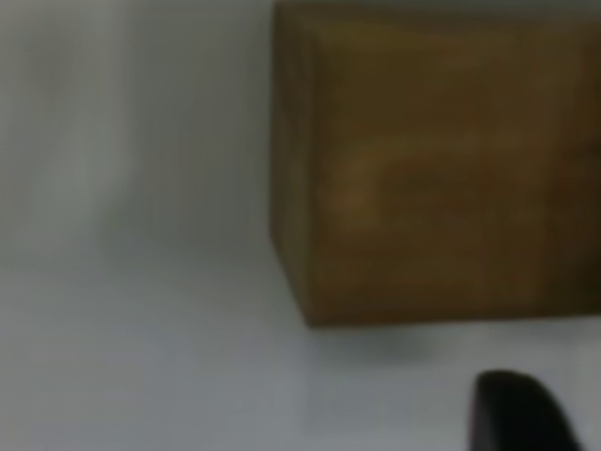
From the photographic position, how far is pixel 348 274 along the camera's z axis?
0.12 m

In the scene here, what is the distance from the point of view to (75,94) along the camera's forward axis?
0.459 ft

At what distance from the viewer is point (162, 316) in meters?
0.15

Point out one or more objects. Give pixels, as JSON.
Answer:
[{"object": "block", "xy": [444, 159]}]

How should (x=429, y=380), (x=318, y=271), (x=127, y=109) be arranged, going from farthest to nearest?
(x=429, y=380) → (x=127, y=109) → (x=318, y=271)

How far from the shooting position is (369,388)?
161 mm

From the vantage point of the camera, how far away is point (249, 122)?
14.5 cm

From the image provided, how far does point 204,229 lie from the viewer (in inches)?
5.86

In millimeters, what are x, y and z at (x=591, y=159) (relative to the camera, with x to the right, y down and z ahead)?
(34, -8, 121)

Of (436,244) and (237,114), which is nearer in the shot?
(436,244)

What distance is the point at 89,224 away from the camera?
5.74 inches

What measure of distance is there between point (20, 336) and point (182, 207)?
0.100 feet

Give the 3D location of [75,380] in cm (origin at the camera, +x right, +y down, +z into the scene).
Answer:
(-3.4, 2.3, 15.3)

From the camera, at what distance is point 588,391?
0.17 metres

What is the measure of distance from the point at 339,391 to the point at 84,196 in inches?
1.98

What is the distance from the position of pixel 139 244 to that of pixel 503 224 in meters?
0.05

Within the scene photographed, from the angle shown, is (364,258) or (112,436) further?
(112,436)

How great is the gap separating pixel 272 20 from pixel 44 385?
64 mm
